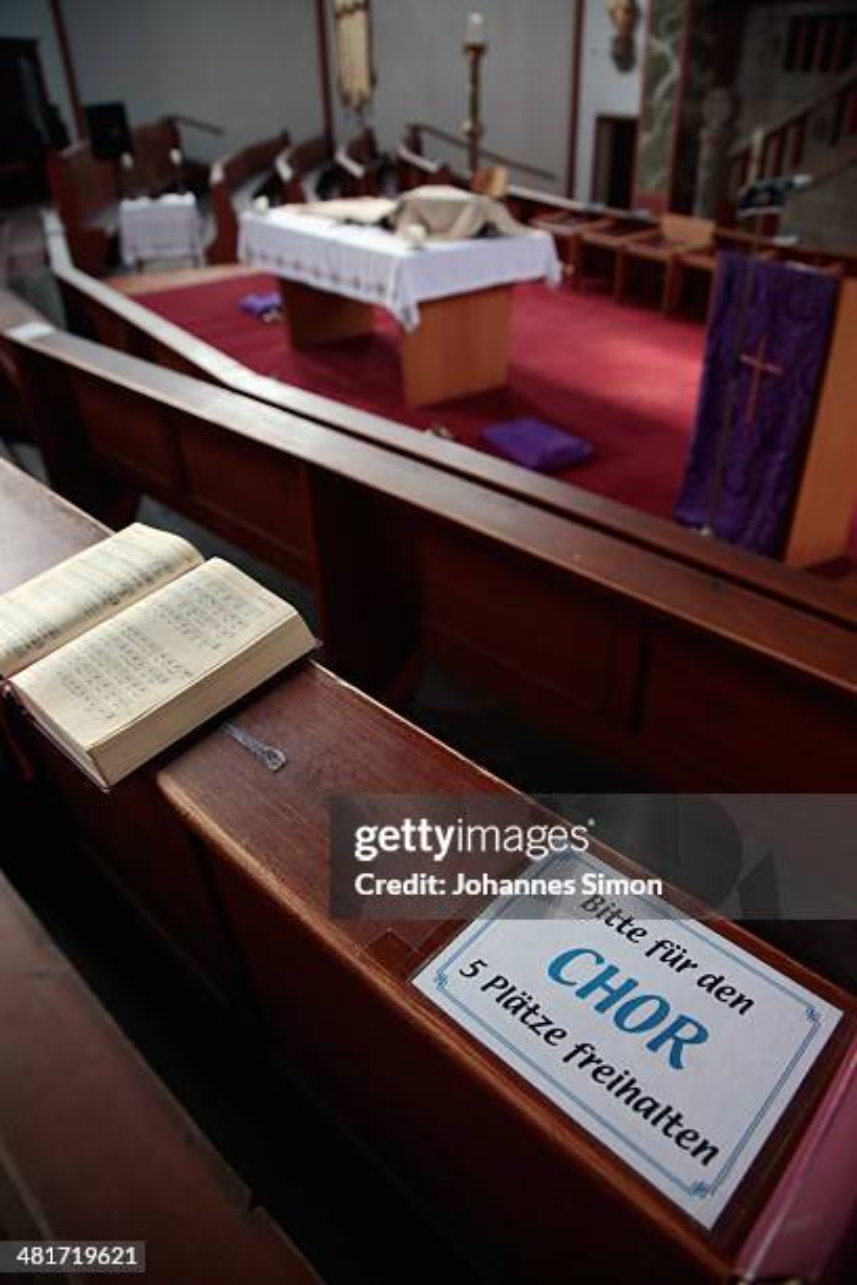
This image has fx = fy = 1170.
Q1. Pick the farther one: the white sign or the book page at (150, 651).
A1. book page

